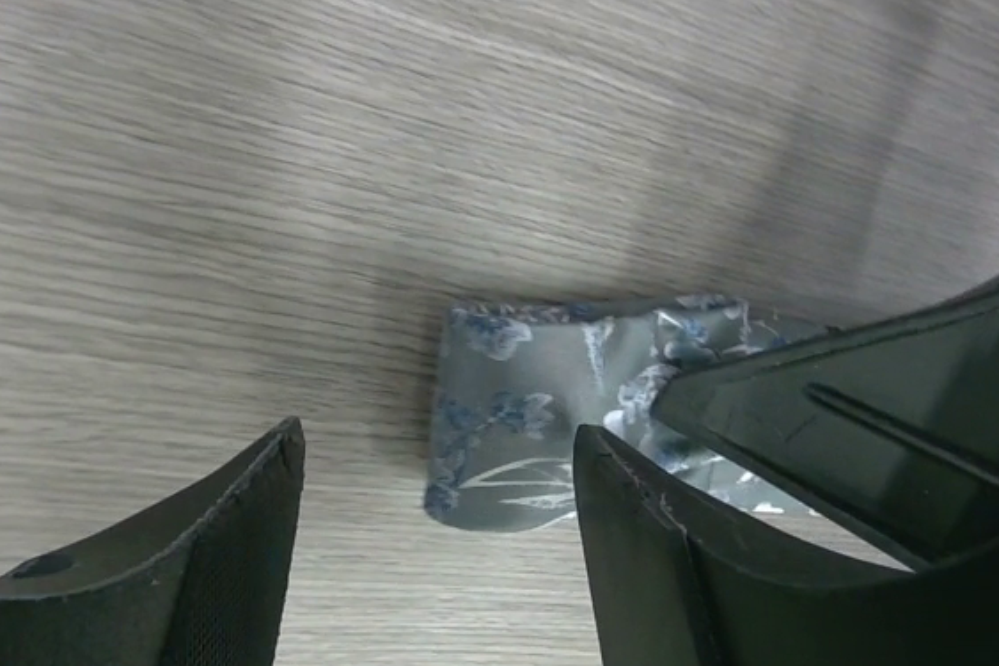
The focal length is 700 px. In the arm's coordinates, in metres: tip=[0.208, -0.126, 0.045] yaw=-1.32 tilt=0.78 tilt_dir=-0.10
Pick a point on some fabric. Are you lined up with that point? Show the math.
Fabric: pixel (533, 373)
Spot straight below the gripper: (425, 420)
Gap right in the image ≈ 0.024 m
Gap up in the image ≈ 0.012 m
Image right, in the arm's axes = (cos(yaw), sin(yaw)) = (cos(-1.32), sin(-1.32)) = (0.248, -0.969)
Image up, in the arm's axes = (-sin(yaw), cos(yaw)) = (0.969, 0.248)
Move = gap right * image right + gap up * image up = 0.024 * (0.248, -0.969) + 0.012 * (0.969, 0.248) = (0.018, -0.020) m
New position = tip + move = (0.208, -0.126) + (0.018, -0.020) = (0.226, -0.146) m
Length of the move = sqrt(0.018^2 + (-0.020)^2) = 0.027 m
Lined up (within 0.02 m)? 0.027 >= 0.02, so no
